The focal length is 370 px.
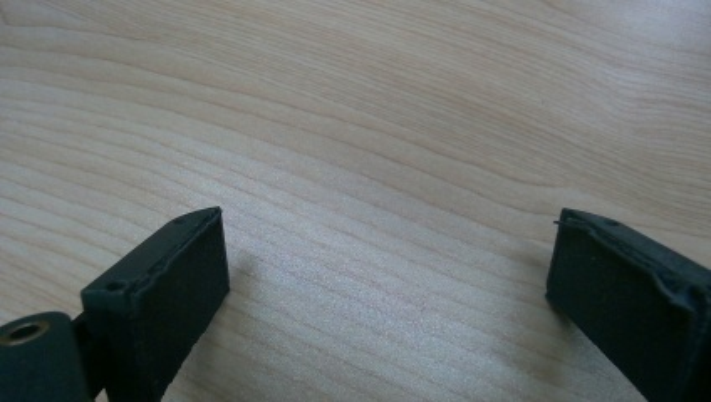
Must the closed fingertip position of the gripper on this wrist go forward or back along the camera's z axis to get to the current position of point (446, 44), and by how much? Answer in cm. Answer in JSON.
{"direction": "forward", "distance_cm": 3.0}

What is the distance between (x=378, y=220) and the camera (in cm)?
10.8

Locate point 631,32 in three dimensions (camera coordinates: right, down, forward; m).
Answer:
(0.110, -0.067, 0.144)

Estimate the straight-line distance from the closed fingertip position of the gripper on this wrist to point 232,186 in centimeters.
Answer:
4.8

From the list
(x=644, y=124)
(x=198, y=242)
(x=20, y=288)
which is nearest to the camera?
(x=198, y=242)

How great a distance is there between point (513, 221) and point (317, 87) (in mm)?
80

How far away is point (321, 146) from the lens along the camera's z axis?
0.120m

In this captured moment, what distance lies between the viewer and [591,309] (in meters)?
0.073

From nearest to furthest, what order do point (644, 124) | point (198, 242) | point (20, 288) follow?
1. point (198, 242)
2. point (20, 288)
3. point (644, 124)

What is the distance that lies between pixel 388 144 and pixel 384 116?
12 mm

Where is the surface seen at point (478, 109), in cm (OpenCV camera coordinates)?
(4.3, -3.2, 12.7)

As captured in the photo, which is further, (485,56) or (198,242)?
(485,56)

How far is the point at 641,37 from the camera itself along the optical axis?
0.143 meters

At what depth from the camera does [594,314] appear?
0.236 feet

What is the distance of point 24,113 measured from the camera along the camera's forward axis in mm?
127

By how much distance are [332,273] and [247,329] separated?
0.086 ft

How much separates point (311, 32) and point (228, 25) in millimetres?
34

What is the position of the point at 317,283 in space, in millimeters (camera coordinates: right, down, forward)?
(-10, 23, 99)

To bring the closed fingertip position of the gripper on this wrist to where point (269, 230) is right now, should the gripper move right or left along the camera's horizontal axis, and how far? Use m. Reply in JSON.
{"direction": "left", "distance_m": 0.034}

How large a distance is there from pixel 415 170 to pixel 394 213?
17 mm

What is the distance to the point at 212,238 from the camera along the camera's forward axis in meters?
0.078

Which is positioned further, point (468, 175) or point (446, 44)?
point (446, 44)

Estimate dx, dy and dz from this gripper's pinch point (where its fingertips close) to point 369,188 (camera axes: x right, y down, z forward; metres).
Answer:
(-0.004, -0.010, 0.000)

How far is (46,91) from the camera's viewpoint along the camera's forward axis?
0.131 metres

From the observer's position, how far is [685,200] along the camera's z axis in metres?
0.110

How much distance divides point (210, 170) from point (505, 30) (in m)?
0.125

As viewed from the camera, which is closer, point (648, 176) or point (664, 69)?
point (648, 176)
